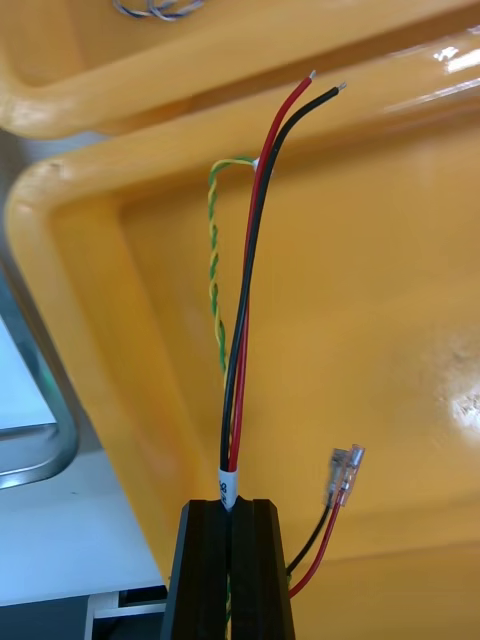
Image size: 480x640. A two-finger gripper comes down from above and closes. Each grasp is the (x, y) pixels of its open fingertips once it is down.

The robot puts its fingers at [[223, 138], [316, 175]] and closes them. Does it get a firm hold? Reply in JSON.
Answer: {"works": true}

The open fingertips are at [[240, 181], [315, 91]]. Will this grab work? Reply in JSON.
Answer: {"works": false, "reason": "slips"}

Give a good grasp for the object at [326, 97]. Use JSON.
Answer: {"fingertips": [[235, 106], [315, 168]]}

